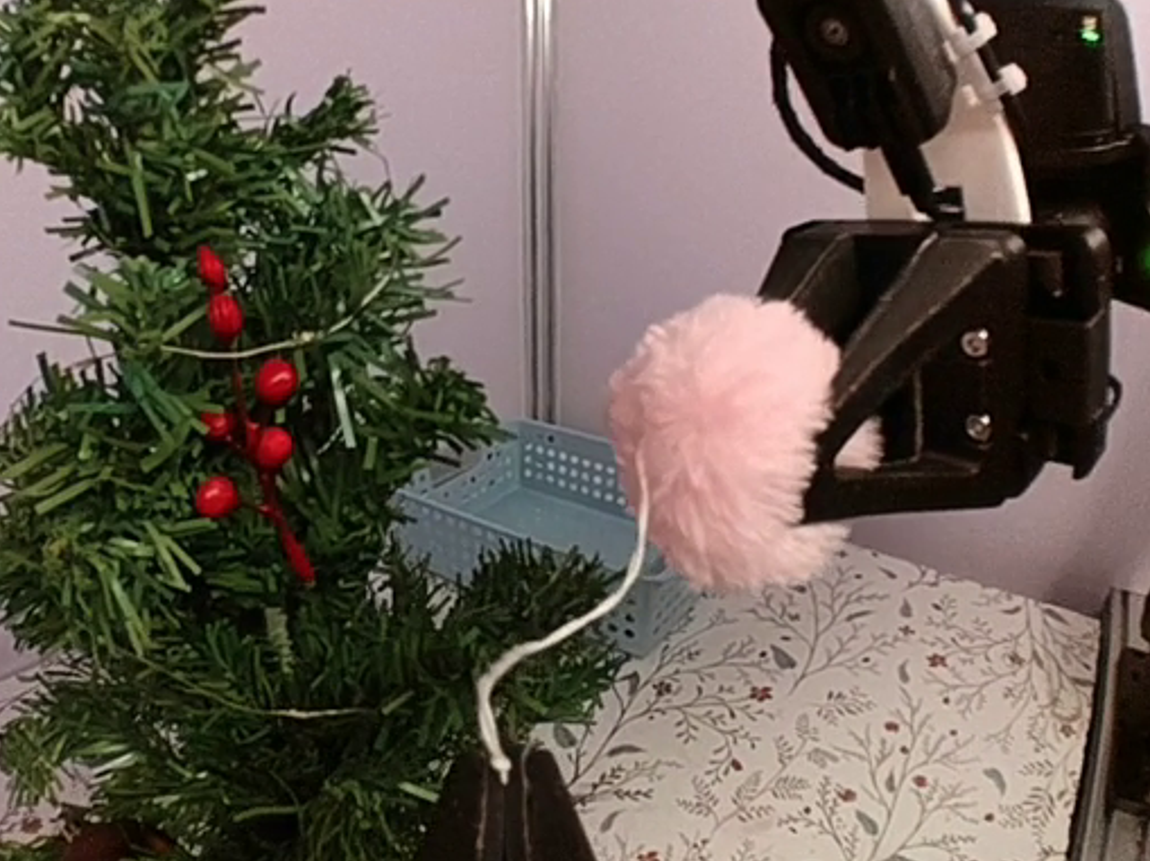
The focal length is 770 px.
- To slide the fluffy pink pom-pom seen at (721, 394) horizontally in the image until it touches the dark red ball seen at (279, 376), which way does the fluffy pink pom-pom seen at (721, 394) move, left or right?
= left
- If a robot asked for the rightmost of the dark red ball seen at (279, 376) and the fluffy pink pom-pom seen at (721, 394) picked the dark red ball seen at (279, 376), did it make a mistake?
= yes
